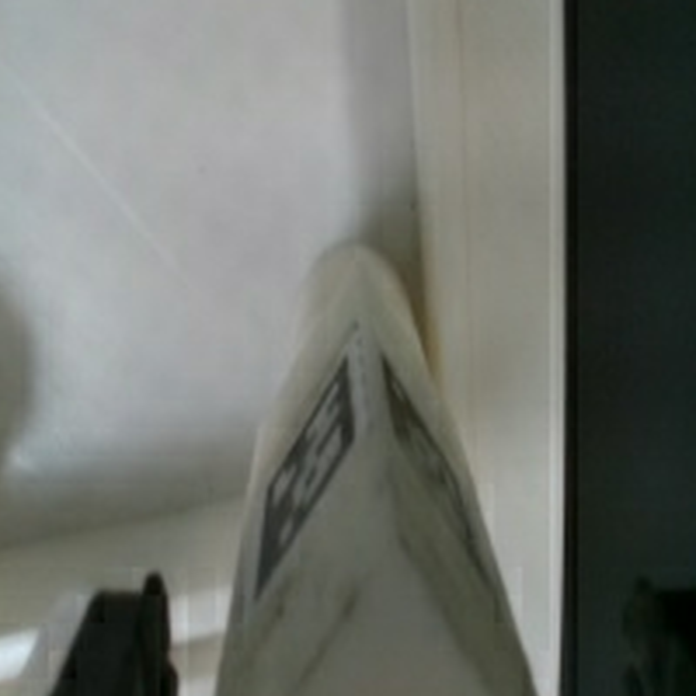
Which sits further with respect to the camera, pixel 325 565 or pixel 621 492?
pixel 621 492

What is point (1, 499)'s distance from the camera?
0.475 feet

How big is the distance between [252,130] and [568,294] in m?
0.09

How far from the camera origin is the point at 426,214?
0.418 feet

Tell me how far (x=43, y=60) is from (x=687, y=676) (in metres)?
0.14

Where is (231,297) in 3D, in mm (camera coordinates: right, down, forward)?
(-29, -7, 138)

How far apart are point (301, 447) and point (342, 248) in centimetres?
5.0

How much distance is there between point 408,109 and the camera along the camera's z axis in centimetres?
13.2

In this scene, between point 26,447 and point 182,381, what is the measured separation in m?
0.04

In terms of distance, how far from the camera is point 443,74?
10.6cm

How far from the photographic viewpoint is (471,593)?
0.07 meters

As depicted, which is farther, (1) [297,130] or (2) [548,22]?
(1) [297,130]

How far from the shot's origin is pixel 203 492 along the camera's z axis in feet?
0.48

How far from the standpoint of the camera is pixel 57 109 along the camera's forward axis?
0.13 meters

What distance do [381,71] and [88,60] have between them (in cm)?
6.7

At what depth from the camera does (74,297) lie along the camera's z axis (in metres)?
0.14

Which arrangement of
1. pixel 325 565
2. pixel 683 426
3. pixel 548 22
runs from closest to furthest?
pixel 325 565 < pixel 548 22 < pixel 683 426

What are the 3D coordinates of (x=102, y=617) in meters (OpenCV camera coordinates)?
(-0.033, 0.021, 0.076)

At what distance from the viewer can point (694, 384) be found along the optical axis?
15.1cm

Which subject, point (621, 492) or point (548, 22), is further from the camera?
point (621, 492)

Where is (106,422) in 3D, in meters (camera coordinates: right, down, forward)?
(-0.062, 0.011, 0.143)

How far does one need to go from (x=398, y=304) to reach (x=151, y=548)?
7.0cm

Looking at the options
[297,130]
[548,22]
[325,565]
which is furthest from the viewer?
[297,130]
